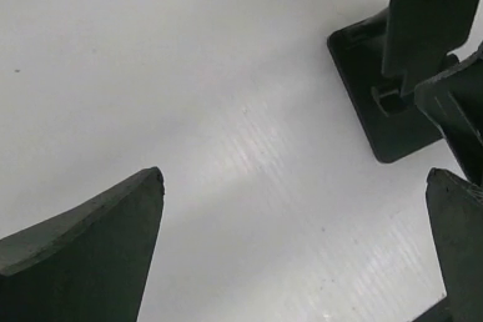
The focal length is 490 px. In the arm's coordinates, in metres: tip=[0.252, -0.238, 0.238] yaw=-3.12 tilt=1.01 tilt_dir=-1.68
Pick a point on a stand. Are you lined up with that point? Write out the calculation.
Stand: at (409, 73)
Going straight down, the gripper lands at: (236, 179)
Gap right in the picture ≈ 0.110 m
Gap up in the picture ≈ 0.070 m
Picture right, in the arm's axes = (cos(yaw), sin(yaw)) = (cos(-3.12), sin(-3.12)) = (-1.000, -0.022)
Picture up, in the arm's axes = (-sin(yaw), cos(yaw)) = (0.022, -1.000)
Move = gap right · picture right + gap up · picture up = 0.110 · (-1.000, -0.022) + 0.070 · (0.022, -1.000) = (-0.108, -0.072) m
Goal = tip + move = (0.252, -0.238) + (-0.108, -0.072) = (0.144, -0.310) m
Length of the move = √((-0.108)² + (-0.072)²) = 0.130 m
Lined up (within 0.02 m)? 0.130 ≥ 0.02, so no
